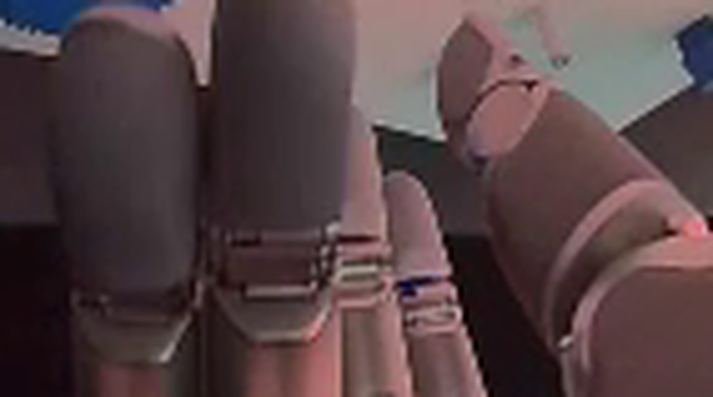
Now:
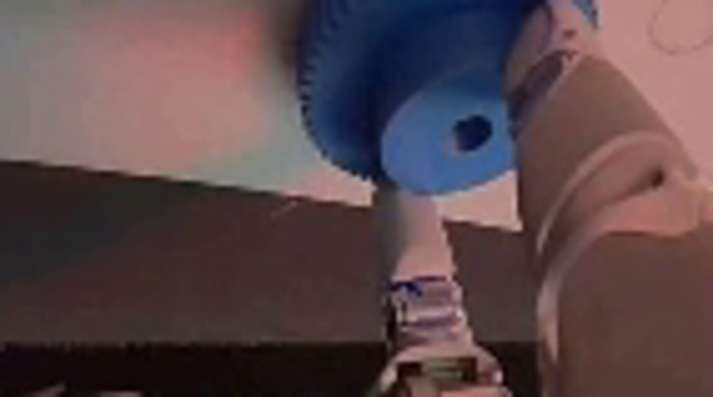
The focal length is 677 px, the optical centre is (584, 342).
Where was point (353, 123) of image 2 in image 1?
out of view
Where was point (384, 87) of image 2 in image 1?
out of view
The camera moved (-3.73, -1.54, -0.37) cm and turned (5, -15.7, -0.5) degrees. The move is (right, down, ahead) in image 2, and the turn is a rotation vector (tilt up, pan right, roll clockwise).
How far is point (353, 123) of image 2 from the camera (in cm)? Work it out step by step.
Same point in image 1: out of view, so can't triangulate
Depth ≈ 12.1 cm
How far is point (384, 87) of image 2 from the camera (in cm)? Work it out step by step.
Same point in image 1: out of view, so can't triangulate
Depth ≈ 11.5 cm
